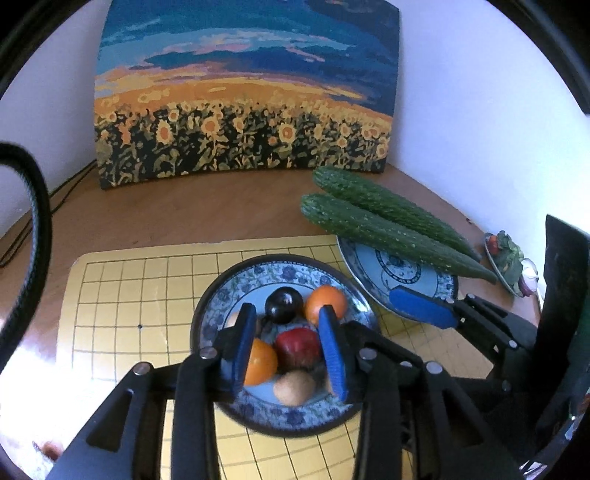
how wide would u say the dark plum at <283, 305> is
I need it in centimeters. About 2.8 centimeters.
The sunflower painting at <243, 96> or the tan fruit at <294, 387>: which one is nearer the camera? The tan fruit.
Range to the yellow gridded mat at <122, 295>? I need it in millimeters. About 153 millimeters.
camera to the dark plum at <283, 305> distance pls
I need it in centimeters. About 15.1 centimeters.
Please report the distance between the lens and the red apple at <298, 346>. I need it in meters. About 0.133 meters.
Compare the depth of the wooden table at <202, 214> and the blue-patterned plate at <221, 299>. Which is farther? The wooden table.
